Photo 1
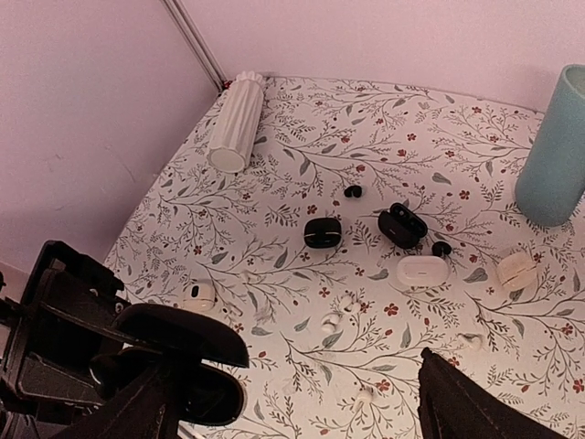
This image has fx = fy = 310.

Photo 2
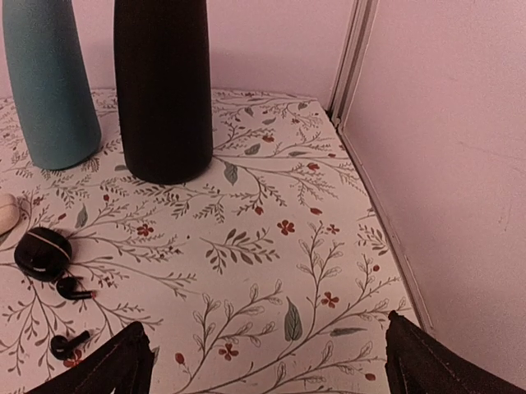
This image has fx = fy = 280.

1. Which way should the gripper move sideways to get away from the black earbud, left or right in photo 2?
right
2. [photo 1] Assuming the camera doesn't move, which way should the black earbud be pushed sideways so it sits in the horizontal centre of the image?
left
